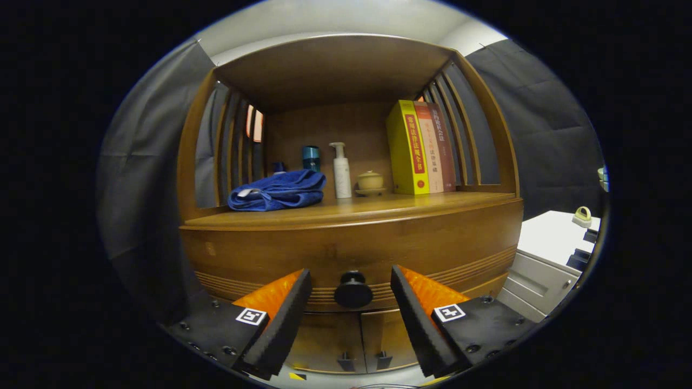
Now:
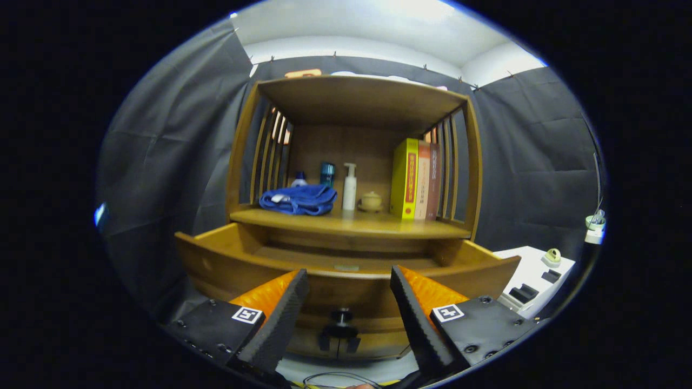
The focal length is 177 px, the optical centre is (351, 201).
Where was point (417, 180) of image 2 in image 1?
[423, 145]
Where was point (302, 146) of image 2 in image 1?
[278, 135]
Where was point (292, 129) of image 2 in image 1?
[263, 119]
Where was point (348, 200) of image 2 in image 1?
[342, 186]
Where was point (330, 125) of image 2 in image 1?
[305, 106]
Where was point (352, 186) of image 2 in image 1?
[344, 168]
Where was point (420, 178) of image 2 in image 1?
[426, 141]
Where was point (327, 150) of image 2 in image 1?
[308, 133]
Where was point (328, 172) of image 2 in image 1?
[312, 156]
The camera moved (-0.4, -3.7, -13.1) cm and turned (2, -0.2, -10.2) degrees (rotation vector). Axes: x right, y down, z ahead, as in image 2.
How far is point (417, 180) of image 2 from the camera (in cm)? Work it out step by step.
Same point in image 1: (423, 145)
Lens distortion: too large to triangulate
Estimated depth ≈ 56.4 cm
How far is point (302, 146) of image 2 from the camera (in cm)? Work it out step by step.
Same point in image 1: (278, 135)
Lens distortion: too large to triangulate
Estimated depth ≈ 75.3 cm
